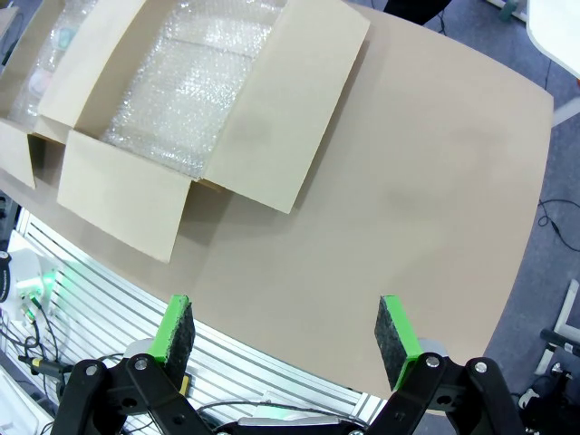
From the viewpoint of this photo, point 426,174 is 18 inches away.
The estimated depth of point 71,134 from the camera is 16 inches.
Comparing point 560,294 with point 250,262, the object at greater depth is point 560,294.
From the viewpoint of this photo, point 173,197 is 15 inches away.
